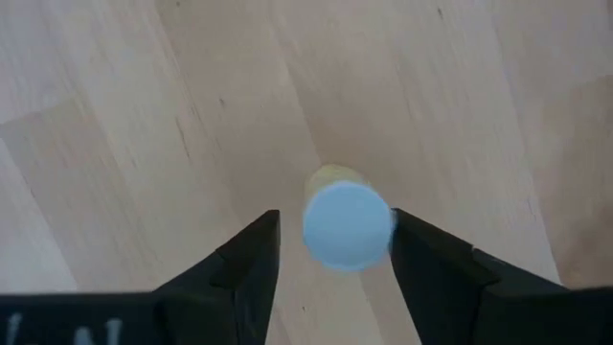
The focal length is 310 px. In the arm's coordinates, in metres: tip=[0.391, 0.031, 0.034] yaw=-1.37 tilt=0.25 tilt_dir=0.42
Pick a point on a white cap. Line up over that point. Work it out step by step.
White cap: pixel (348, 217)
Spot straight below the gripper: (336, 220)
Offset right in the picture ≈ 0.002 m
Offset up in the picture ≈ 0.008 m
Picture right, in the arm's axes = (cos(yaw), sin(yaw)) = (cos(-1.37), sin(-1.37)) = (0.199, -0.980)
Picture up, in the arm's axes = (-sin(yaw), cos(yaw)) = (0.980, 0.199)
Move = offset right * picture right + offset up * picture up = 0.002 * (0.199, -0.980) + 0.008 * (0.980, 0.199) = (0.008, 0.000) m
Goal = tip + move = (0.391, 0.031) + (0.008, 0.000) = (0.399, 0.031) m
Length of the move = sqrt(0.008^2 + 0.000^2) = 0.008 m
Lined up before moving (within 0.02 m)? 0.008 < 0.02, so yes
